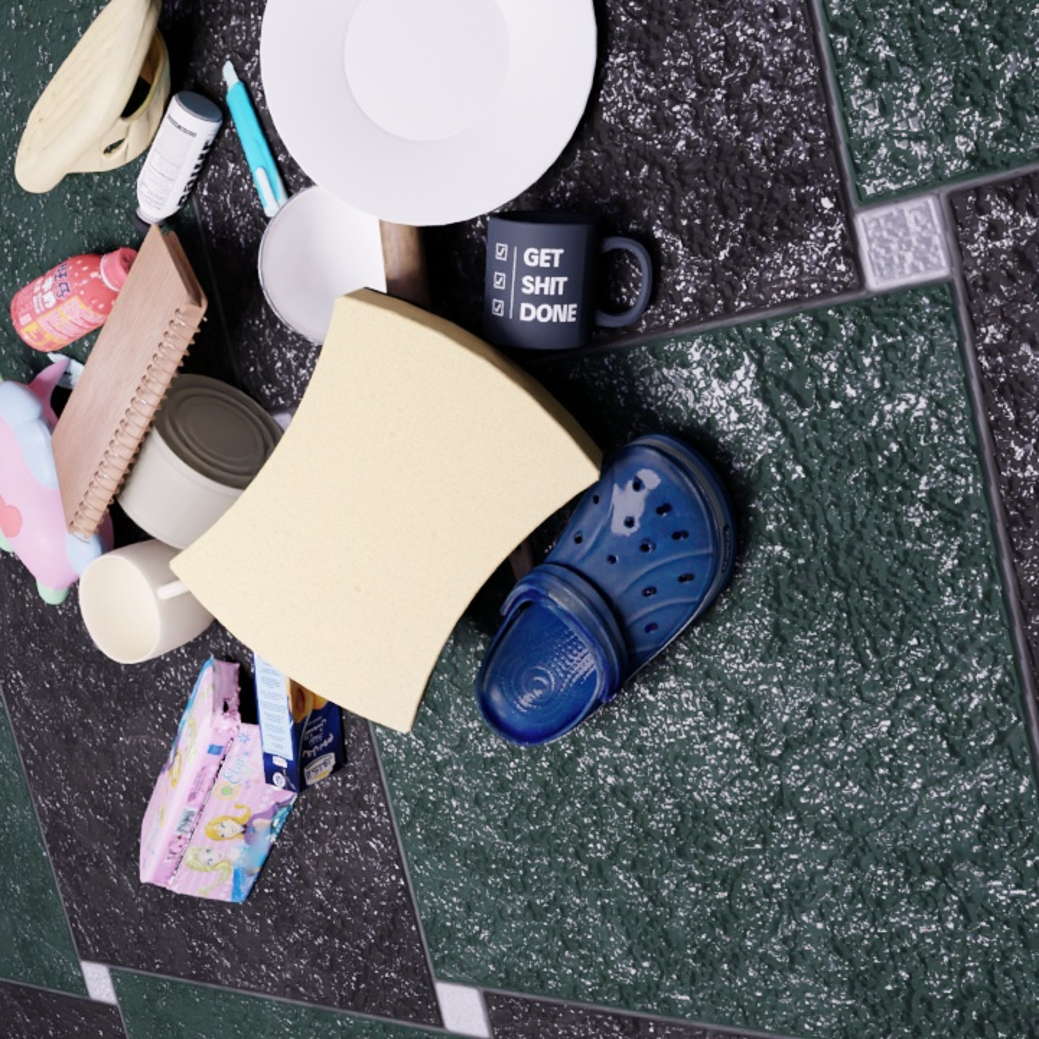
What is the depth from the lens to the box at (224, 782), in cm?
120.2
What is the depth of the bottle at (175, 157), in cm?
103.8
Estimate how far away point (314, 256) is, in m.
0.904
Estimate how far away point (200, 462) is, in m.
1.006
